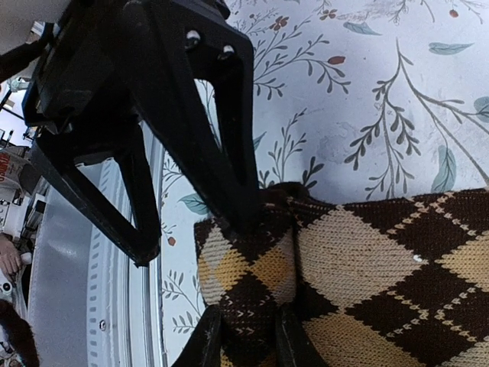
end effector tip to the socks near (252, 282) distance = 0.9 inches.
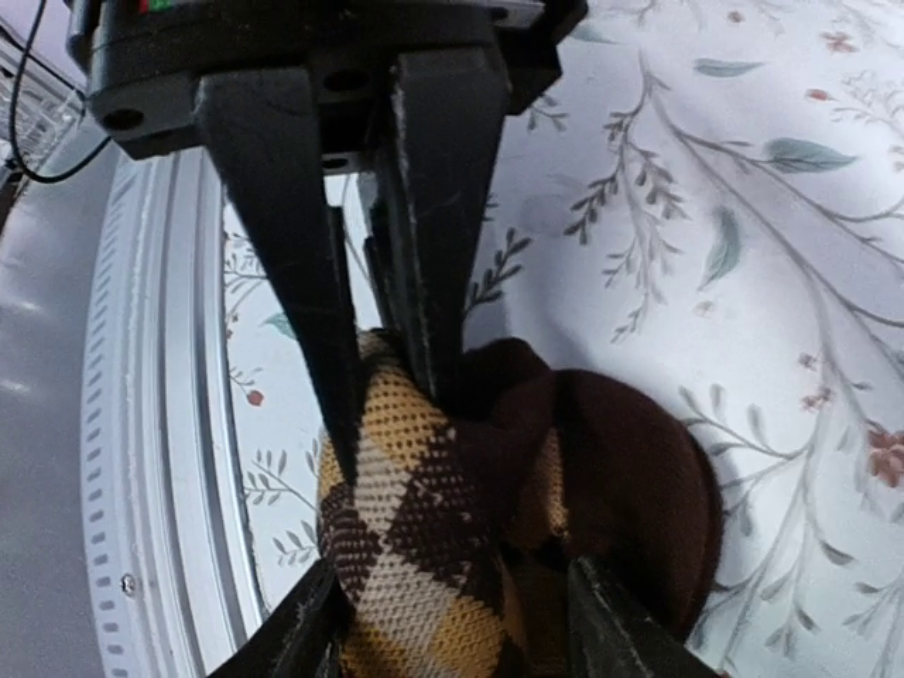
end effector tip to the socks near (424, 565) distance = 1.0 inches.
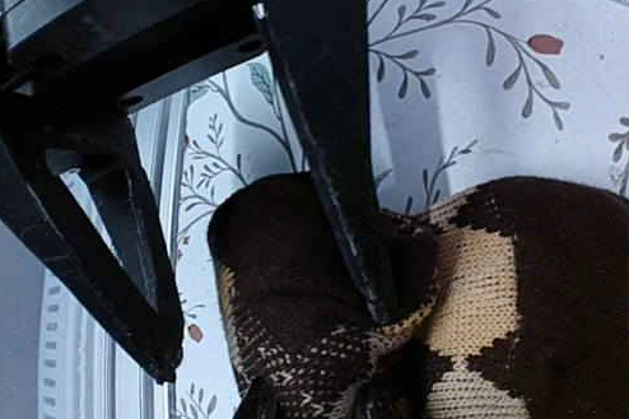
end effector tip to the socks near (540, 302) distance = 2.1 inches.
